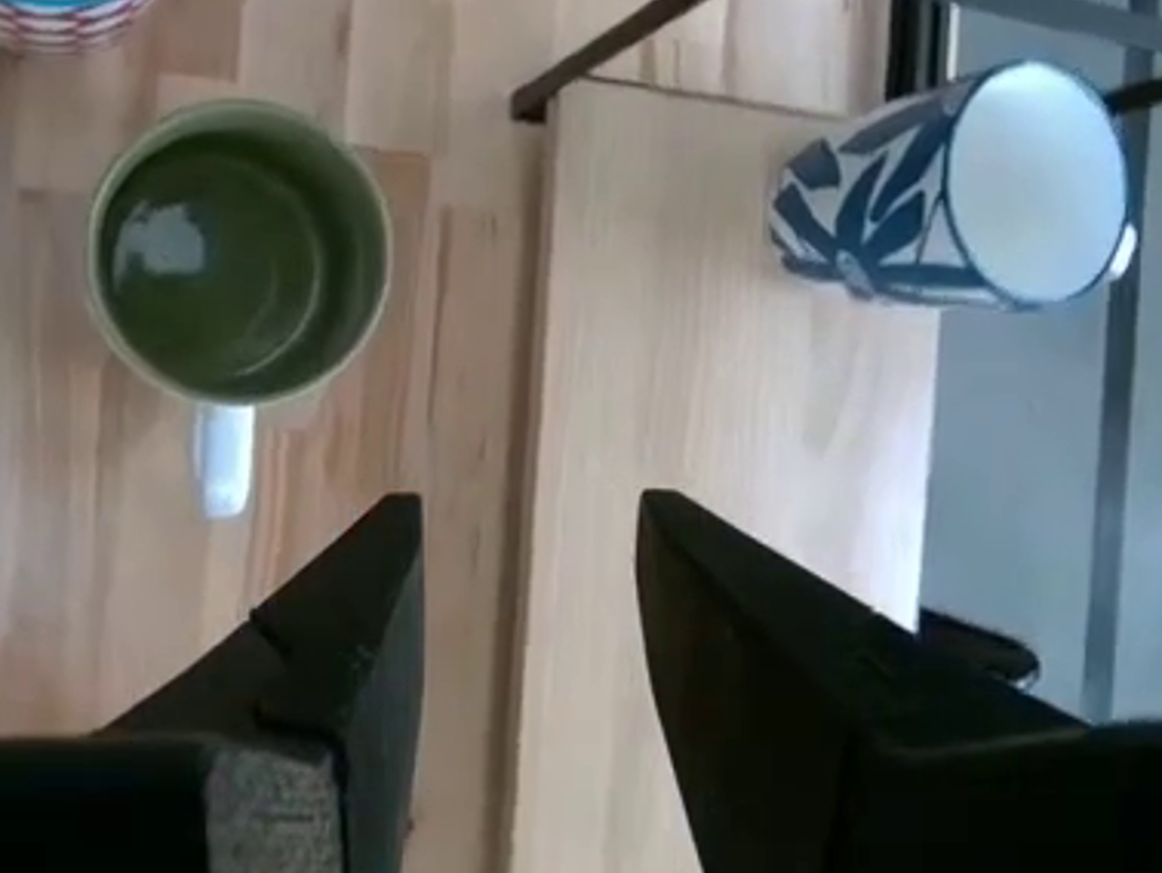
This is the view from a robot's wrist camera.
is the patterned mug near (957, 204) thinner than 6 cm across
Reply YES or NO. NO
What is the depth value of the patterned mug near (957, 204)? 31.7 cm
